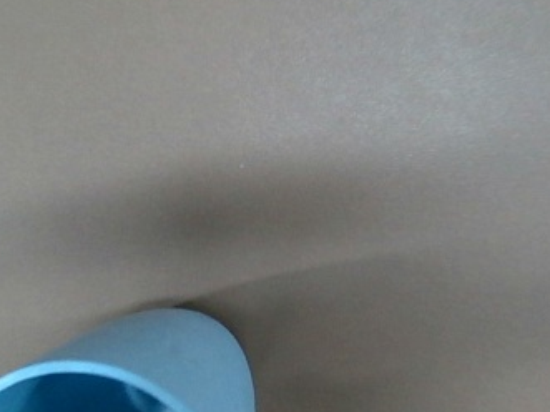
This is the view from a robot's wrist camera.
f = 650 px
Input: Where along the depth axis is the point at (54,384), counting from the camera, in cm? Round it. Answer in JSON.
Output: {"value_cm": 21}
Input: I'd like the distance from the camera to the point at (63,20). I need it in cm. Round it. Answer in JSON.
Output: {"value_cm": 25}
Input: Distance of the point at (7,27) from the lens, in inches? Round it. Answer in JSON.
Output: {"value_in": 10}
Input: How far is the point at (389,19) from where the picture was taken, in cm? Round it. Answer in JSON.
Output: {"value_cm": 24}
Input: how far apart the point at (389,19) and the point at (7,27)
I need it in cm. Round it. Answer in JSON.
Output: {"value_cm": 15}
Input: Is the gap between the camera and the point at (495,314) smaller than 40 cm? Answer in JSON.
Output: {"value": true}
